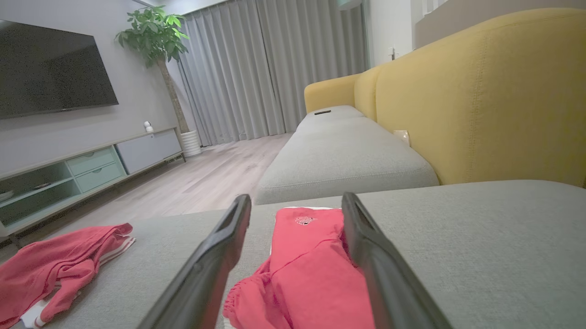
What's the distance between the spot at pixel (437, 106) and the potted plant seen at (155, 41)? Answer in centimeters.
357.7 centimeters
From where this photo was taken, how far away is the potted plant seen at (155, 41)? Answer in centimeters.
289.7 centimeters
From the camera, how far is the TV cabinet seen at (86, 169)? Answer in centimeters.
185.7 centimeters
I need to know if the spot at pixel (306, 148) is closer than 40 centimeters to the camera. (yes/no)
No
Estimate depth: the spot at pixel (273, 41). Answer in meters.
3.427 meters
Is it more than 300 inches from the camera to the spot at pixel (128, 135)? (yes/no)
No
